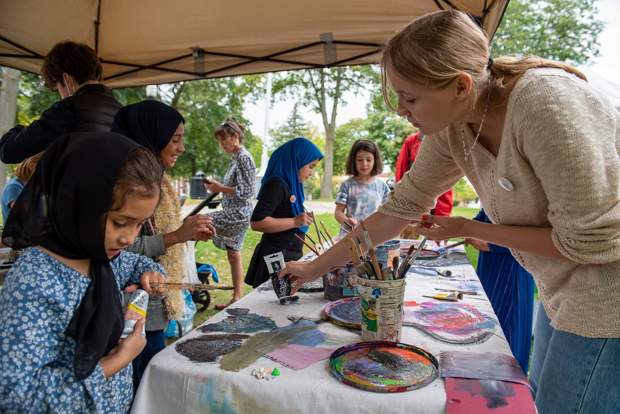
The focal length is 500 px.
For this image, determine the depth of the metal bucket of paintbrushes at (381, 309).
=> The range from the camera to the metal bucket of paintbrushes at (381, 309) is 1.23 metres.
The circular paint palette at (383, 367): more than 0.6 metres from the lens or not? Answer yes or no.
=> Yes.
Quick one: depth of the woman holding phone?
=> The z-distance from the camera to the woman holding phone is 3.80 metres.
Looking at this photo, what's the depth of point (93, 109)?
=> Seen from the camera, point (93, 109) lies at a depth of 2.11 metres.
What's the camera's distance to the pink paper on table at (297, 355)?
=> The pink paper on table at (297, 355) has a depth from the camera of 1.20 metres.
